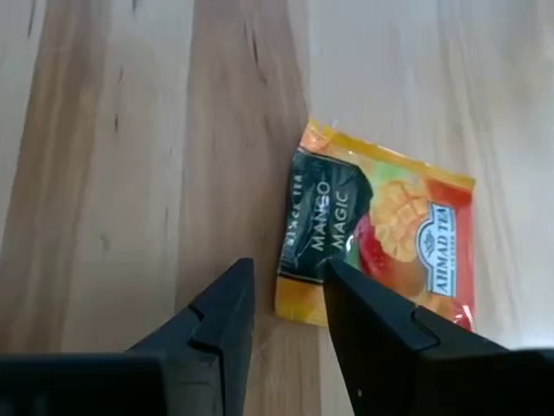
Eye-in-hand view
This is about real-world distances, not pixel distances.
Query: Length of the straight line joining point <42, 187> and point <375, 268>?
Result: 10.0 centimeters
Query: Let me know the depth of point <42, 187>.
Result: 9.7 centimeters
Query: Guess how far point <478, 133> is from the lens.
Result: 15.9 centimeters
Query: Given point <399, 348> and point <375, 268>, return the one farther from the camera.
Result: point <375, 268>
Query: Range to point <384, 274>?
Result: 12.1 centimeters
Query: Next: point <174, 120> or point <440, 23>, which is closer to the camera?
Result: point <174, 120>
